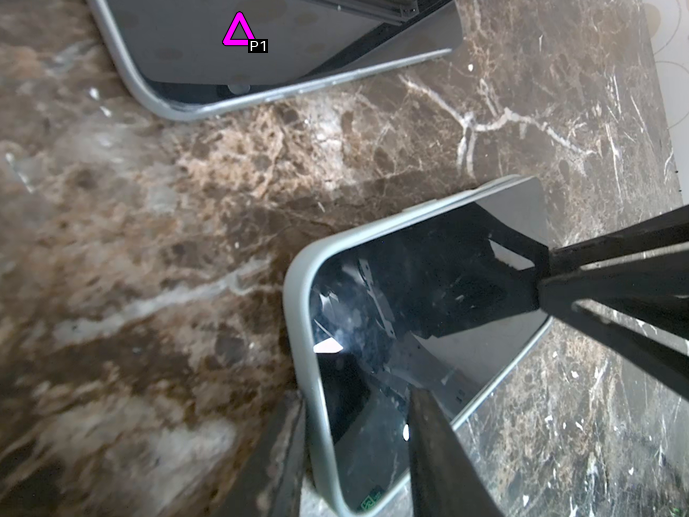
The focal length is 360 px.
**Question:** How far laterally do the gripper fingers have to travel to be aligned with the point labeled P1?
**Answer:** Left by 30 mm.

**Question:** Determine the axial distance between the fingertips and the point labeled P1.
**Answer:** 44 mm.

